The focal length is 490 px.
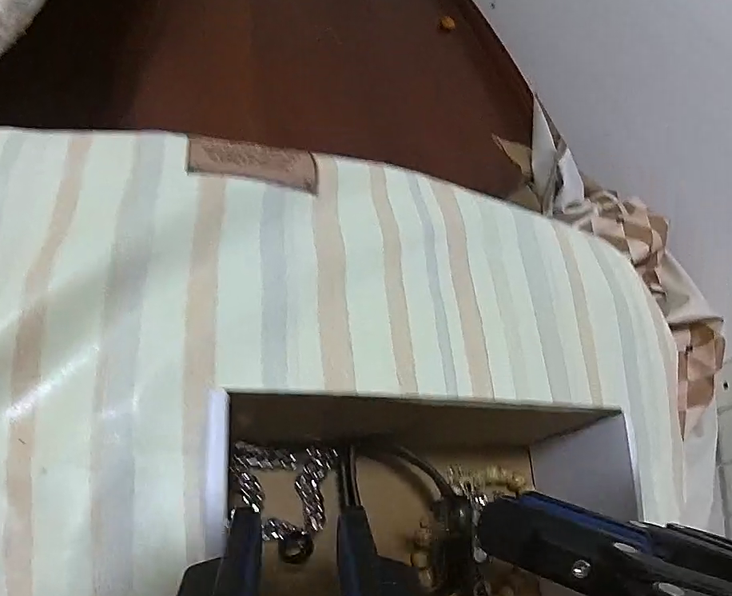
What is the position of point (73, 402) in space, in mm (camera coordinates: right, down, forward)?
(-123, 41, 176)

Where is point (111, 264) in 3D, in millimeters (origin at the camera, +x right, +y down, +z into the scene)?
(-117, -20, 207)

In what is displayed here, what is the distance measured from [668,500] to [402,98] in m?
1.08

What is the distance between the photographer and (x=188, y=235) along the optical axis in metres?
0.23

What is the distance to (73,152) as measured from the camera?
0.23m

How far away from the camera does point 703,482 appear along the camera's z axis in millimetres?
652

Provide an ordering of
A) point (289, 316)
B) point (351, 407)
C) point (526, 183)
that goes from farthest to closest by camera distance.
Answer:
1. point (526, 183)
2. point (289, 316)
3. point (351, 407)

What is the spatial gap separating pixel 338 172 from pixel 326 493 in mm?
185

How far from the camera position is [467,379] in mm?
259

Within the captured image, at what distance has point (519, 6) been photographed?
1.29m

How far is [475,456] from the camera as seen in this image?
23.4 centimetres

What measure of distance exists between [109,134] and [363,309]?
0.18 meters

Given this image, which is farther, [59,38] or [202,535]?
[59,38]

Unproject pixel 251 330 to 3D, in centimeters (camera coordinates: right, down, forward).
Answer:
(-5.3, 1.4, 22.4)

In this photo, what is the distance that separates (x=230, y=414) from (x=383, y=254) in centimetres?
14.5

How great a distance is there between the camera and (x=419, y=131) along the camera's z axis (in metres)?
1.11

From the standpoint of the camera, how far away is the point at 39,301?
184 mm

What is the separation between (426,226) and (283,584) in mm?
214

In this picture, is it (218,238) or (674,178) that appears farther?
(674,178)

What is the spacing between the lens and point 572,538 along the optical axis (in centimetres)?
12.8

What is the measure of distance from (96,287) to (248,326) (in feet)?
0.24

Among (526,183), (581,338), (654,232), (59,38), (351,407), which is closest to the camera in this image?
(351,407)

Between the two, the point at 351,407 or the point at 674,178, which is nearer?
the point at 351,407
